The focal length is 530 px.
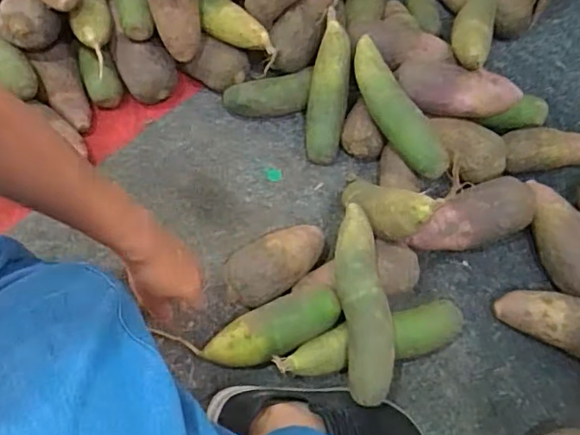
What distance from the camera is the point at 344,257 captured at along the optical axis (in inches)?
23.66

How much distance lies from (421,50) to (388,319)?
0.39m

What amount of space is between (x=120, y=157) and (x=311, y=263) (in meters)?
0.32

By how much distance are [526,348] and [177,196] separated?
0.50 meters

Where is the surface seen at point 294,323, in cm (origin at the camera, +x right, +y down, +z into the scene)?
(0.5, 12.0, 60.2)

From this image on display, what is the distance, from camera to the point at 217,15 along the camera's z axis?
0.75 m

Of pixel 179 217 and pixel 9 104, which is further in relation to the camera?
pixel 179 217

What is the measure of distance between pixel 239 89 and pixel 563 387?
0.58 meters

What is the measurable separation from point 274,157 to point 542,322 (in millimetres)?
421

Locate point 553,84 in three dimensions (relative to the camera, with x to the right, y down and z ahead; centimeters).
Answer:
(41.6, -21.0, 83.8)

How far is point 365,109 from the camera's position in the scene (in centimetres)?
75.3

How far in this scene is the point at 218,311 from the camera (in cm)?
68.9

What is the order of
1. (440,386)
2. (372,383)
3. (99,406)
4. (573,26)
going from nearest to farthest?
(99,406) < (372,383) < (440,386) < (573,26)

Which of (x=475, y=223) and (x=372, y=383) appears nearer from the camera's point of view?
(x=372, y=383)

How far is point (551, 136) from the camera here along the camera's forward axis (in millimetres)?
749

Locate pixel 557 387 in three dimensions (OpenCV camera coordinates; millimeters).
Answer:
(325, 206, 646)

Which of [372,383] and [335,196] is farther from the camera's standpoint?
[335,196]

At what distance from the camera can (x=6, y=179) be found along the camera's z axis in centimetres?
37.2

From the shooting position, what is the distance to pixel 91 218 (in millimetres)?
418

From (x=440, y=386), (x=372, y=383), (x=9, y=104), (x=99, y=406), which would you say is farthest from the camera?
(x=440, y=386)

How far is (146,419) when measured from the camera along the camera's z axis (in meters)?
0.26

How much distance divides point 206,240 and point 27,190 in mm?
349

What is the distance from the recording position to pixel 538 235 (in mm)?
697
